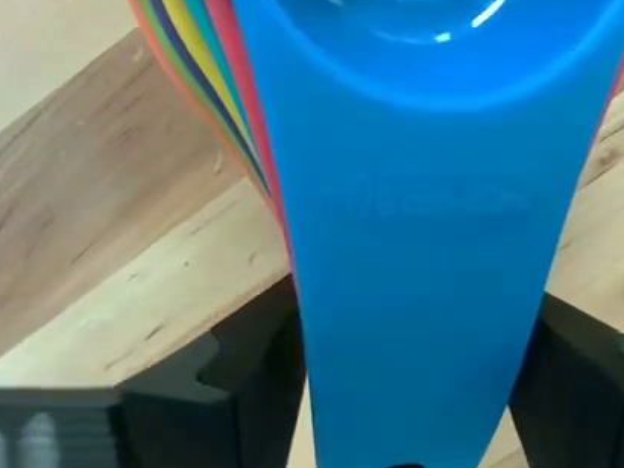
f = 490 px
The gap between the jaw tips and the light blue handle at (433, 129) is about 6 cm.
